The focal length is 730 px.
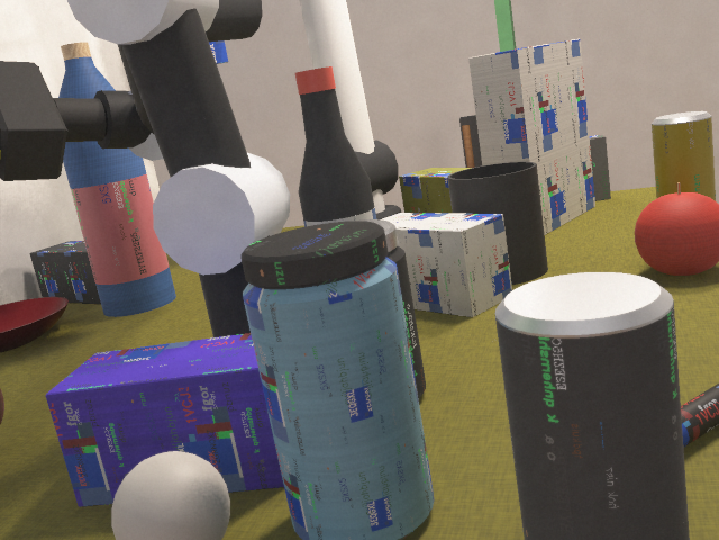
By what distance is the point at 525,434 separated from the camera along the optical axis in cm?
28.1

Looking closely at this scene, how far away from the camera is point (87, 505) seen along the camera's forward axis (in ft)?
1.427

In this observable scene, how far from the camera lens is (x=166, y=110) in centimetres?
49.0

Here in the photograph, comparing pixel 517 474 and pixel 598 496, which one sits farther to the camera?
pixel 517 474

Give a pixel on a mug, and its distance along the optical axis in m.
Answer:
[515,207], 0.701 m

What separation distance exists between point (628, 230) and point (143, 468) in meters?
0.665

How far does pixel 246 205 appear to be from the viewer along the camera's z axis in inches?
19.06

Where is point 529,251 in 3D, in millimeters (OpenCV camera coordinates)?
(167, -18, 716)

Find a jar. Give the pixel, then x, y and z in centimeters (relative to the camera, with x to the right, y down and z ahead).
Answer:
[338,380], at (-0.9, 4.9, 32.0)

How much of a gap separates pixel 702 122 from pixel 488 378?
35.1 centimetres

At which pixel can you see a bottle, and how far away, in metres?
(114, 207), 0.827 metres

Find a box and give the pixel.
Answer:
(538, 122)

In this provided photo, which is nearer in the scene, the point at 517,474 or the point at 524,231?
the point at 517,474

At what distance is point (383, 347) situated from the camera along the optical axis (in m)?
0.326

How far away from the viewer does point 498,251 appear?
26.10 inches

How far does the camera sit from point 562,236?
869 millimetres

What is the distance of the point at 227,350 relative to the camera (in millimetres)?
438

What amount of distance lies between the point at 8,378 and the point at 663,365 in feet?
2.076

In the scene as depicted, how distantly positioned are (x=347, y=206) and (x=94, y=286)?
0.490m

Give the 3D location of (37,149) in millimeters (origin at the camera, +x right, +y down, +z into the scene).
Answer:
(-286, -107, 647)

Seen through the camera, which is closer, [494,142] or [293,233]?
[293,233]
